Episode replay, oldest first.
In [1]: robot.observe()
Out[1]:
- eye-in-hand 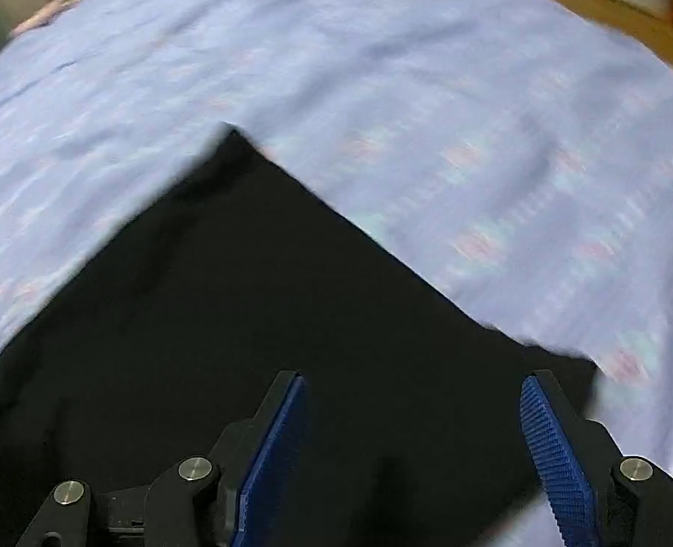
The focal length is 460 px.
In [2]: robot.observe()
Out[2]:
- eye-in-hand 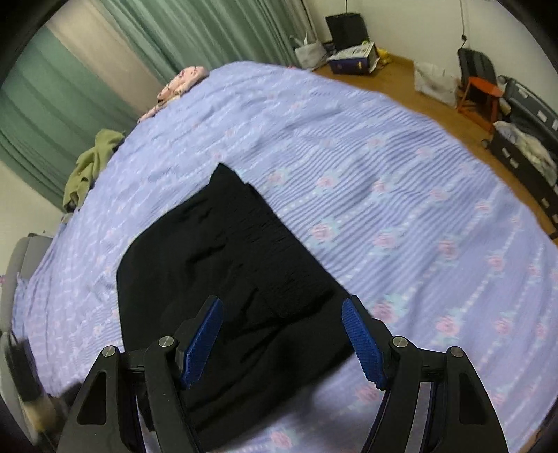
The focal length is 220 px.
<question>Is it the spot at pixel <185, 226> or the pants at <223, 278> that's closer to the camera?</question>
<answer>The pants at <223, 278></answer>
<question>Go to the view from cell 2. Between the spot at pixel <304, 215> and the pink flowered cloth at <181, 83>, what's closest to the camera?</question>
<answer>The spot at pixel <304, 215></answer>
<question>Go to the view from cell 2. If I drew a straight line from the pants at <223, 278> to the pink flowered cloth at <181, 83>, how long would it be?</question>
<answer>1.075 m</answer>
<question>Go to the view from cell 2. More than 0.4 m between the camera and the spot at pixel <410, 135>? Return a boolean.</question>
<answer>False</answer>
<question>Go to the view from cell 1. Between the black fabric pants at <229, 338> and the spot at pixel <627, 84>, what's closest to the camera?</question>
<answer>The black fabric pants at <229, 338></answer>
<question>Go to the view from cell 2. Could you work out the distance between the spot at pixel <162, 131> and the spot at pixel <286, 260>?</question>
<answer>0.647 m</answer>
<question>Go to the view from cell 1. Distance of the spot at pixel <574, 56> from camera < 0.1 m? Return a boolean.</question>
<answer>False</answer>
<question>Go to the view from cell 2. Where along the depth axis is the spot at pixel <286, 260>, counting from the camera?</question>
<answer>0.198 m</answer>
